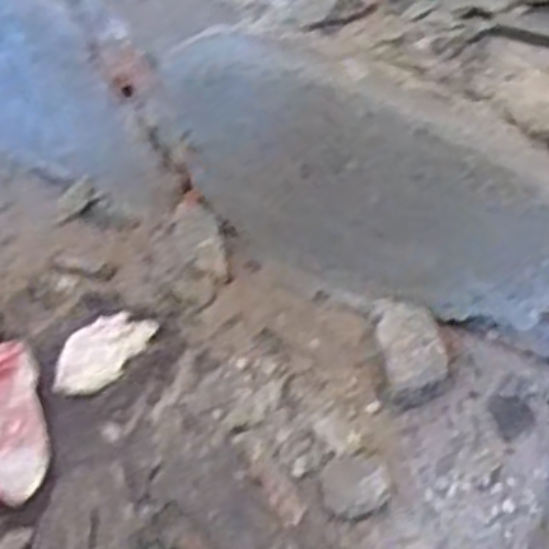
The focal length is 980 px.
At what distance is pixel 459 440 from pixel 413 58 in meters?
0.203

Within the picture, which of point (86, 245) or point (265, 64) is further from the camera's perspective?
point (86, 245)

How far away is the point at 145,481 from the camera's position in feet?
1.707

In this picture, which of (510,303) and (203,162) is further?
(203,162)

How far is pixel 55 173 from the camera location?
2.191 feet

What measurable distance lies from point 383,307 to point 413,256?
0.112 feet

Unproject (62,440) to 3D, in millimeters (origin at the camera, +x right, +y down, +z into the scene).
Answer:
(-113, 88, 538)

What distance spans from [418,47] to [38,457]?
0.927 feet

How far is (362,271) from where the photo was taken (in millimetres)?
575

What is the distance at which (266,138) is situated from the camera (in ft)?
1.755

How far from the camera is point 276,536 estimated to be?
0.497 m

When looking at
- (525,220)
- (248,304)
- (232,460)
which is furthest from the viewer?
(248,304)

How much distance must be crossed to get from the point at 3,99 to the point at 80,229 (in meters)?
0.102

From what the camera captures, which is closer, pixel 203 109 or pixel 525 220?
pixel 525 220

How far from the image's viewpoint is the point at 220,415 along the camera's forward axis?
543 millimetres

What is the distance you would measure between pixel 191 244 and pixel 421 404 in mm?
175

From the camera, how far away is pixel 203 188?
616 millimetres

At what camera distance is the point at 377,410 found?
534 millimetres

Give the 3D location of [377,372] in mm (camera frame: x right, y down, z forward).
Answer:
(57, 54, 549)

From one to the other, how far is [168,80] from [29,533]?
25.2 centimetres

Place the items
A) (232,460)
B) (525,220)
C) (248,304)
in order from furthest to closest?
1. (248,304)
2. (232,460)
3. (525,220)

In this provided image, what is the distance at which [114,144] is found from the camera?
0.626 meters

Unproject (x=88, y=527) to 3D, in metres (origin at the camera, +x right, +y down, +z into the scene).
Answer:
(-0.092, 0.125, 0.502)
